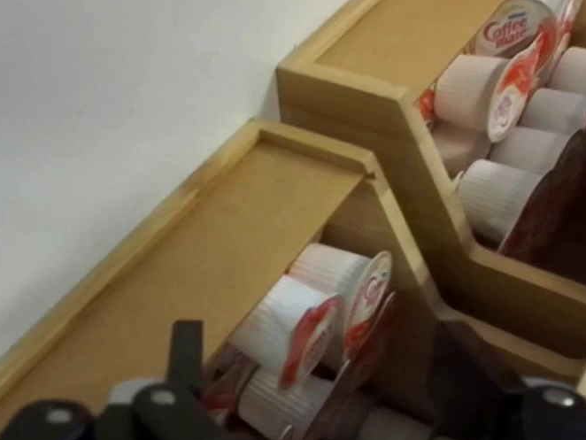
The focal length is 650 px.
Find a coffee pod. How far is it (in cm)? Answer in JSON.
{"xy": [281, 335], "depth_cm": 18.0}
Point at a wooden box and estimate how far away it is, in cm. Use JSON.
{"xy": [289, 188], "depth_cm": 21.1}
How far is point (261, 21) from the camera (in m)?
0.215
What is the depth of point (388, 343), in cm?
26.0
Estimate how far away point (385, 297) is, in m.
0.236
